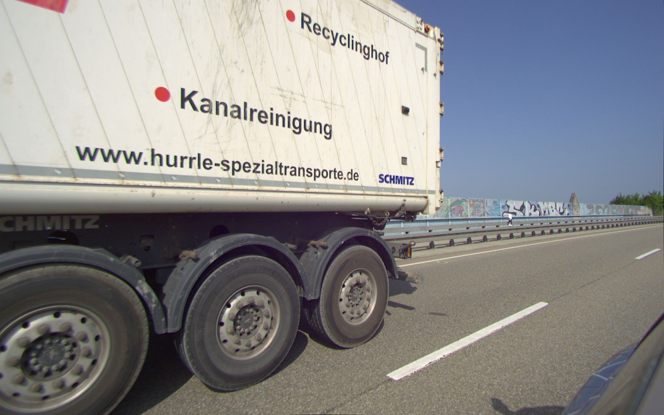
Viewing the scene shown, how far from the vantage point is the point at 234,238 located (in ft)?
15.6

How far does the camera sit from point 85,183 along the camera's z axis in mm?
2430

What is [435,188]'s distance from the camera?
15.1 ft

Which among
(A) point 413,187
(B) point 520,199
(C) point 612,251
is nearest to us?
(A) point 413,187

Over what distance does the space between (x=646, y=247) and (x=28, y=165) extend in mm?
17814

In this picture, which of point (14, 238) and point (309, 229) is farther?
point (309, 229)

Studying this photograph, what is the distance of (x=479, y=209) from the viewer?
20.1 metres

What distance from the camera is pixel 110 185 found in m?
2.52

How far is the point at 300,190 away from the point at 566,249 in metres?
12.2

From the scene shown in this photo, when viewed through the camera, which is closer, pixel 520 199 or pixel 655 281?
pixel 655 281

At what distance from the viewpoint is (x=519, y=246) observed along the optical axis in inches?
513

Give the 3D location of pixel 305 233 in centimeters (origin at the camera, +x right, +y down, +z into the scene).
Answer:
(-24, 32, 379)

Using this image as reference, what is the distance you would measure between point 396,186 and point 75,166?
3220 mm

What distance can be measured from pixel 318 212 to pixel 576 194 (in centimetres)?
3514

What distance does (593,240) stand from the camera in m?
15.7

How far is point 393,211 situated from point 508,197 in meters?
21.1

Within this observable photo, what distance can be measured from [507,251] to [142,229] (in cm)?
1155

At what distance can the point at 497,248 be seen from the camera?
12266 millimetres

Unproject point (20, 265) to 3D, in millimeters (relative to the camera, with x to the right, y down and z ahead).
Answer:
(-1957, 380, 2192)

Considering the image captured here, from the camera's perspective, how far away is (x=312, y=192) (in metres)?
3.81

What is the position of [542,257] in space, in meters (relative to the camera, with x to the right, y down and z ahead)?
(6.38, 1.54, 10.19)

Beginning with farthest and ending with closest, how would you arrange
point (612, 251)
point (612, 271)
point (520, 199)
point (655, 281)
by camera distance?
point (520, 199) > point (612, 251) > point (612, 271) > point (655, 281)

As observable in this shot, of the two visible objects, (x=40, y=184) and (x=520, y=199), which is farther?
(x=520, y=199)
